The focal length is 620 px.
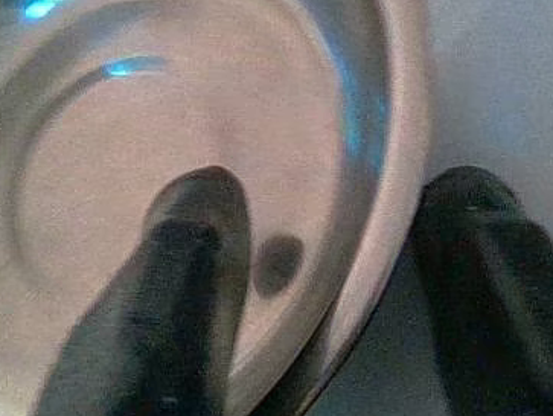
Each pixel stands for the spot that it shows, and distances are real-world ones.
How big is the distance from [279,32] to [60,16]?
7.2 centimetres

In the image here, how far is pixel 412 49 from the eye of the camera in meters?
0.096

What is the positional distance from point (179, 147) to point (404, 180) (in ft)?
0.225

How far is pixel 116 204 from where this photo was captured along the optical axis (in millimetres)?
146

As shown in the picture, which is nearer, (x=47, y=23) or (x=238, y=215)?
(x=238, y=215)

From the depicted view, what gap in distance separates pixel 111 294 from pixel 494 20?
0.276 ft

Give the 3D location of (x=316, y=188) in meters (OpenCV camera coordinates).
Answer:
(0.008, -0.004, 0.118)

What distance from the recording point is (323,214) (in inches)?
4.48

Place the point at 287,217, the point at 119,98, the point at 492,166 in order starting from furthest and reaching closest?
the point at 119,98
the point at 287,217
the point at 492,166

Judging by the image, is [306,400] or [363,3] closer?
[306,400]

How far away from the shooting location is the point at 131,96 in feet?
0.503

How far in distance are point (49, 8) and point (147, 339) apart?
0.453 ft

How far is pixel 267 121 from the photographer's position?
0.130 metres

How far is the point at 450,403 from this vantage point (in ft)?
0.270

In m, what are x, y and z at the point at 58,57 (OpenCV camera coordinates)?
(-0.059, -0.041, 0.166)

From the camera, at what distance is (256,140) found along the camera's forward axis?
0.130 metres

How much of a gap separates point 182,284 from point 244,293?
0.060 ft

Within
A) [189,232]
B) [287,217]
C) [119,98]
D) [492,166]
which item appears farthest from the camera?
[119,98]

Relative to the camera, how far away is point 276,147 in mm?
127

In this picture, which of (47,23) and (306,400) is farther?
(47,23)

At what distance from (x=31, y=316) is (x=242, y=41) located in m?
0.080

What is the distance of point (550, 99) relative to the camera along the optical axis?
102mm

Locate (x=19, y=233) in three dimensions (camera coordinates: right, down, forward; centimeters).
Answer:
(-6.6, 0.6, 15.9)
